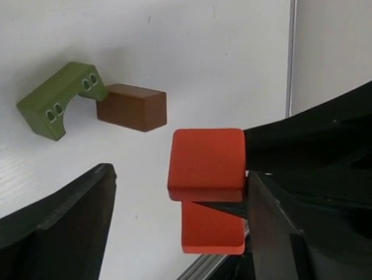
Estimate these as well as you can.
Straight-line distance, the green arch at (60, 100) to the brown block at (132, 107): 0.061 metres.
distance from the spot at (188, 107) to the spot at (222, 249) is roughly 0.297 metres
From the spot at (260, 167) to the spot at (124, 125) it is 0.180 metres.
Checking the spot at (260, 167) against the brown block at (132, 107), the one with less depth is the spot at (260, 167).
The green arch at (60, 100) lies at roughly 0.286 metres from the camera.
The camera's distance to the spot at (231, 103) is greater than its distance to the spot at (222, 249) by 0.366 metres.
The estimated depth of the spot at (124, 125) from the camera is 0.337 metres.
